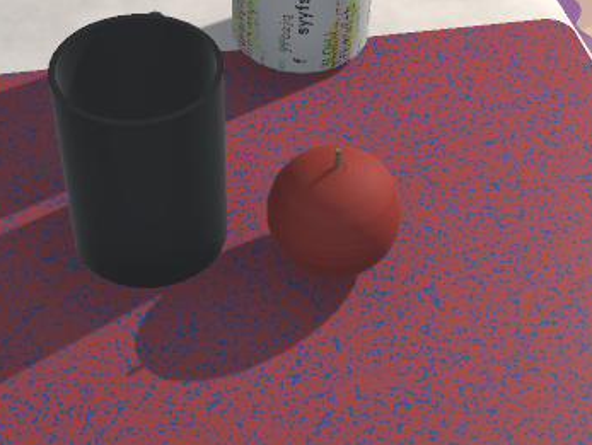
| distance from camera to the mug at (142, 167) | 46.1 centimetres |
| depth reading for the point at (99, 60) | 49.9 centimetres |
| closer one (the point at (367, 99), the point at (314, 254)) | The point at (314, 254) |
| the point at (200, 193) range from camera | 48.8 centimetres |
